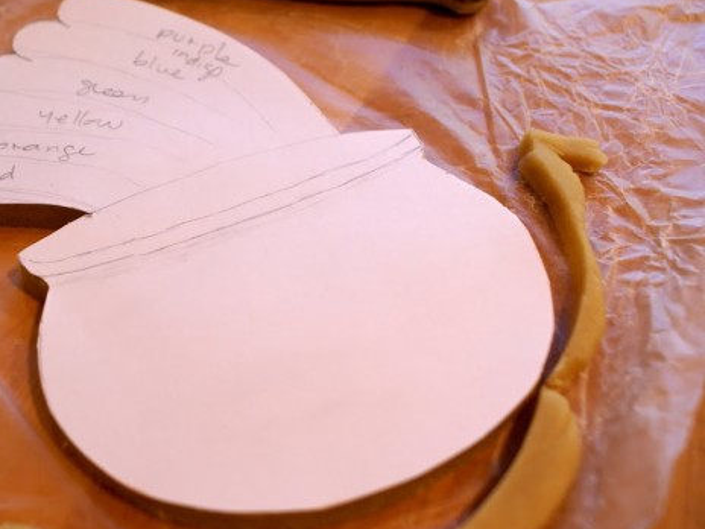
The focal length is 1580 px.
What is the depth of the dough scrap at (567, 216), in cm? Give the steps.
Edge pixels: (562, 135), (561, 391)
Physical span ≈ 7.1 cm
Span in the image = sqrt((562 - 561)^2 + (391 - 135)^2) = 256 px
Depth = focal length * physical span / span in the image = 1580 * 7.1 / 256 = 43.8 cm
